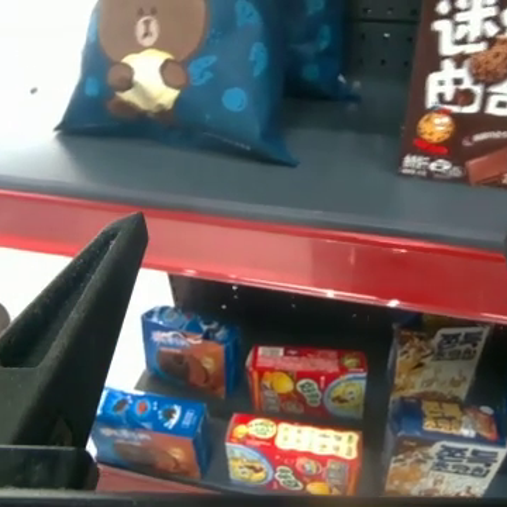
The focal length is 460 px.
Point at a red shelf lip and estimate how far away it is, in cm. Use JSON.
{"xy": [368, 268], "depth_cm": 28.3}
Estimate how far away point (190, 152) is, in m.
0.361
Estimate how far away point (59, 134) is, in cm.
39.3
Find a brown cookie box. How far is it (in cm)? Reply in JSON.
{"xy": [500, 47], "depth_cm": 26.4}
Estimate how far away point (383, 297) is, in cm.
28.5
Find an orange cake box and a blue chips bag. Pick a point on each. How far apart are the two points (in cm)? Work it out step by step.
Orange cake box: at (290, 457), depth ≈ 51.9 cm
Blue chips bag: at (183, 57), depth ≈ 31.2 cm
Difference across the image ≈ 36.7 cm
Depth difference = 51.9 - 31.2 = 20.7 cm
Distance = √(difference across the image² + depth difference²) = √(36.7² + 20.7²) = 42.1 cm
